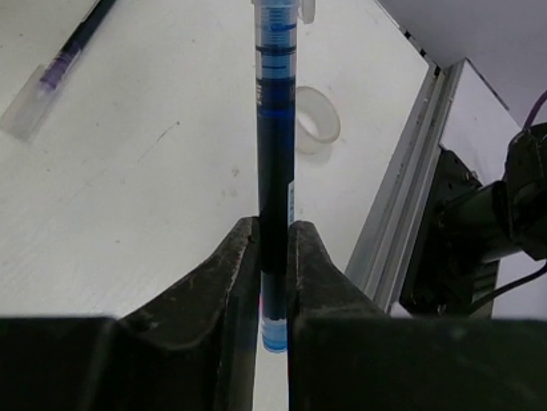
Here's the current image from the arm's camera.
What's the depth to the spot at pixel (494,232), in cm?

around 42 centimeters

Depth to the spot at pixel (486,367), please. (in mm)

around 32 millimeters

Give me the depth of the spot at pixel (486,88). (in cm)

around 66 centimeters

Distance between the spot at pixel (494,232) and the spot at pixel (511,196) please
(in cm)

around 4 centimeters

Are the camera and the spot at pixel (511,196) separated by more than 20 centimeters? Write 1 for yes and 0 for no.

1

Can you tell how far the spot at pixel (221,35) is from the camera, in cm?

around 38 centimeters

